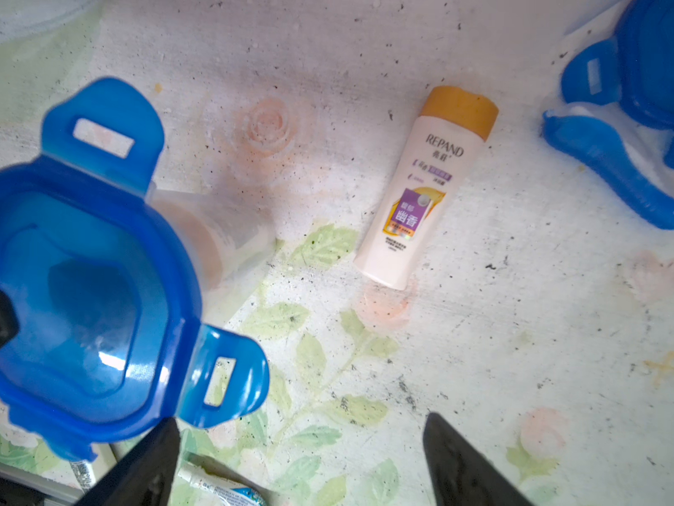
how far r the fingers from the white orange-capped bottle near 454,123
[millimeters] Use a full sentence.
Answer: The straight-line distance between the gripper tips and the white orange-capped bottle near 454,123 is 175 mm.
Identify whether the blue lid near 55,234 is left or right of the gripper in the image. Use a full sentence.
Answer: Relative to the end effector, the blue lid near 55,234 falls on the left.
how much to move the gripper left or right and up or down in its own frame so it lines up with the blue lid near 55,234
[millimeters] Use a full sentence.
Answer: The alignment correction needed for the blue lid near 55,234 in the end effector's frame is 72 mm left and 58 mm up.
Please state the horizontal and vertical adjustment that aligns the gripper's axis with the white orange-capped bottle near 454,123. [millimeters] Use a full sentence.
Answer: The in-plane displacement from the gripper axis to the white orange-capped bottle near 454,123 amounts to 91 mm right and 82 mm up.
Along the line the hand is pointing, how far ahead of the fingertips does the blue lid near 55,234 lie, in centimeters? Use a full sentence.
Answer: The along-axis distance from the fingertips to the blue lid near 55,234 works out to 1.5 cm.
